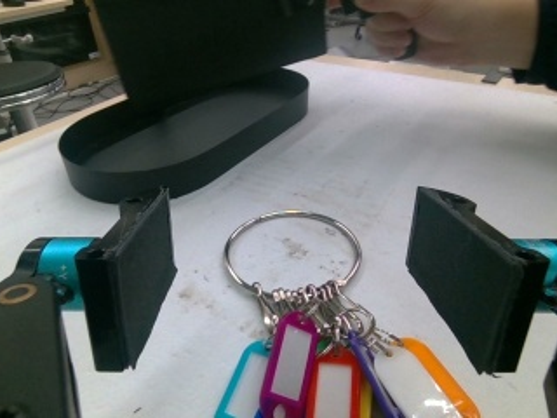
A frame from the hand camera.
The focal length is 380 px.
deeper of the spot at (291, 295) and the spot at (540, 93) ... The spot at (540, 93)
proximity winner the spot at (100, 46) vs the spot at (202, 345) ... The spot at (202, 345)
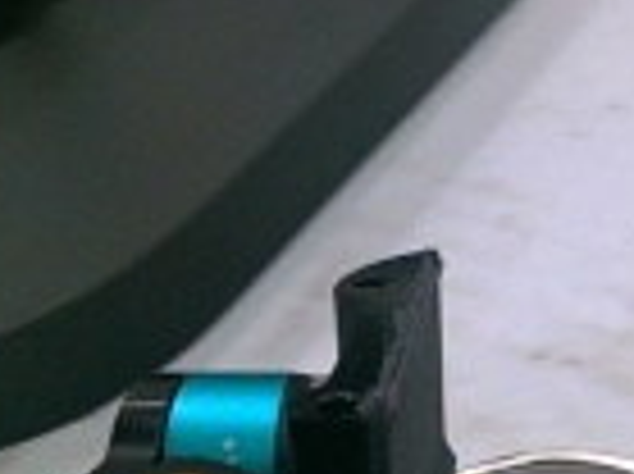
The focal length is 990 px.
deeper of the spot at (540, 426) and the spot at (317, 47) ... The spot at (317, 47)
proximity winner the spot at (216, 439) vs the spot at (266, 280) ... The spot at (216, 439)
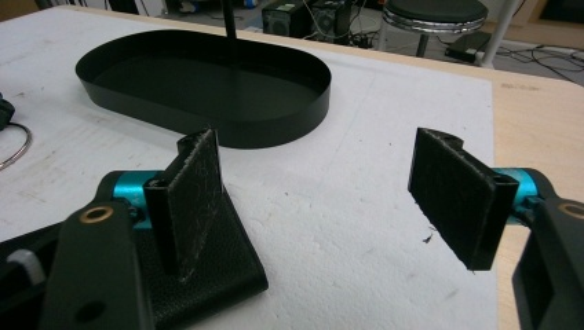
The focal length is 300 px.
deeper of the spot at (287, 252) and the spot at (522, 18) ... The spot at (522, 18)
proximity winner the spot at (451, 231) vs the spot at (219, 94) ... The spot at (451, 231)
